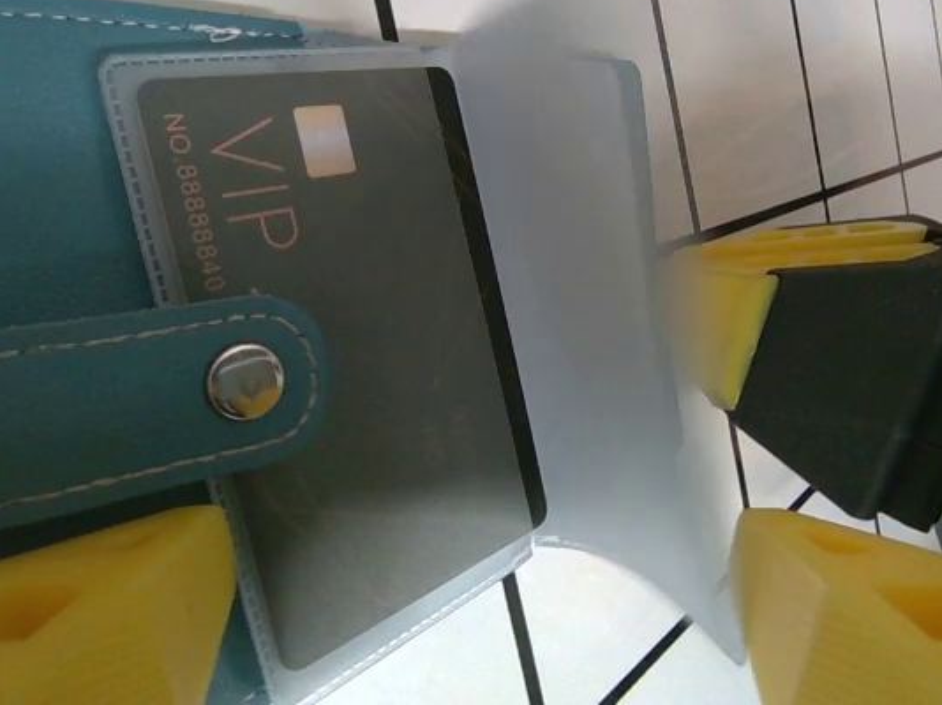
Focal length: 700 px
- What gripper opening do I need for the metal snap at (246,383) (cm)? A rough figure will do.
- The estimated width of the metal snap at (246,383) is 1 centimetre.
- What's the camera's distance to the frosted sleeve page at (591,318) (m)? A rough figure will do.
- From where the picture was taken, the frosted sleeve page at (591,318) is about 0.16 metres away.
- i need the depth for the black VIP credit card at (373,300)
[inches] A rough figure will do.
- In this image, the depth of the black VIP credit card at (373,300) is roughly 4 inches.
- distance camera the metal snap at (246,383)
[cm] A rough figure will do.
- The metal snap at (246,383) is at a depth of 9 centimetres.
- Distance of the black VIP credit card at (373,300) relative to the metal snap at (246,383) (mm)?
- Taking depth into account, the metal snap at (246,383) and the black VIP credit card at (373,300) are 27 millimetres apart.
